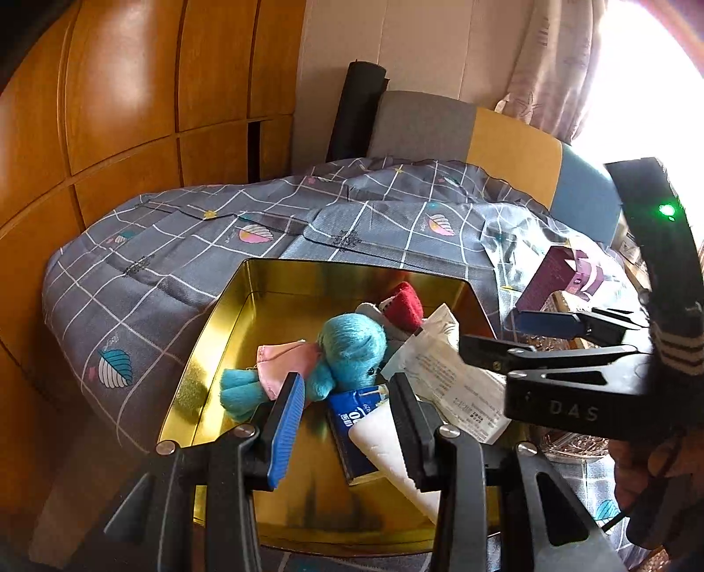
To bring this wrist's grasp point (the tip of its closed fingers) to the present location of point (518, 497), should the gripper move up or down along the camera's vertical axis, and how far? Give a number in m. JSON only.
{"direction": "down", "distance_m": 0.017}

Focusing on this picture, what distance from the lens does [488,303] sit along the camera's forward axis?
351 mm

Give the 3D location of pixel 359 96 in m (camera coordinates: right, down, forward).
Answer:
(0.060, -0.895, 0.891)

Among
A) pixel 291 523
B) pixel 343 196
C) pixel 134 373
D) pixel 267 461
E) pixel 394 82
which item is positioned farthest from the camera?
pixel 394 82

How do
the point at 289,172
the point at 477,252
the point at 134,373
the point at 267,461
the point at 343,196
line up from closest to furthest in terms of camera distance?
the point at 267,461, the point at 134,373, the point at 477,252, the point at 343,196, the point at 289,172

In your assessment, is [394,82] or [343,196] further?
[394,82]

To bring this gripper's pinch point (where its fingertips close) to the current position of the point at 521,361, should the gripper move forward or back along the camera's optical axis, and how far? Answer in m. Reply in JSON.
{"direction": "back", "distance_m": 0.022}

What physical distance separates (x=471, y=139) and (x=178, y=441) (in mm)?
1147

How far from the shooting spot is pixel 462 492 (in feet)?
0.167

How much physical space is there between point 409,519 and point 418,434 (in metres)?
0.150

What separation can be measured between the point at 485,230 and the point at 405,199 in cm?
20.5

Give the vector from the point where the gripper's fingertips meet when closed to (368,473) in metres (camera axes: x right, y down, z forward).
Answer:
(0.016, 0.082, 0.034)

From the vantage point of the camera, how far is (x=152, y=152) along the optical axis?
56.0 cm

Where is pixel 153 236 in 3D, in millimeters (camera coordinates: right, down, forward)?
(-388, -142, 431)

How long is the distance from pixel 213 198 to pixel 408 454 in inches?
26.68

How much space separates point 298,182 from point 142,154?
50.1cm

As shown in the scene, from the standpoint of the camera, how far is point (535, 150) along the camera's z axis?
713 millimetres

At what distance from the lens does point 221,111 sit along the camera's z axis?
2.398 ft

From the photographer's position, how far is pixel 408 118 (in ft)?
2.776

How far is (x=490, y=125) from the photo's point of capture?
29.39 inches

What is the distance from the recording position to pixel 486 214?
1.865 ft

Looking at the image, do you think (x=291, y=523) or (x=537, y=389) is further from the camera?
(x=291, y=523)

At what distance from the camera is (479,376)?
189 mm

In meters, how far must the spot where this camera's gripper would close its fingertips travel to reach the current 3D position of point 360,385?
0.096

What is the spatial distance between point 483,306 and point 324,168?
2.281 feet

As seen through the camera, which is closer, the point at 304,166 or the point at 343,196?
the point at 343,196

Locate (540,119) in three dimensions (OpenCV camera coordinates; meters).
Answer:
(0.850, -0.816, 0.723)
